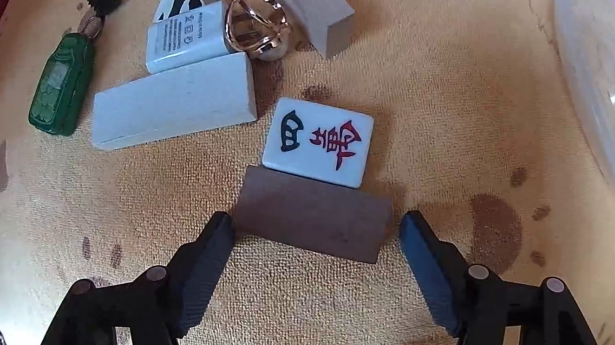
**Question:** If the arm is centered on the wooden block at column 179, row 101 and needs to be centered on the brown block at column 326, row 218, does it move left or right in the camera view?
**Answer:** right

**Question:** After releasing the wooden block at column 179, row 101, which way in the camera image should the wrist move to get to the brown block at column 326, row 218, right or left?
**Answer:** right

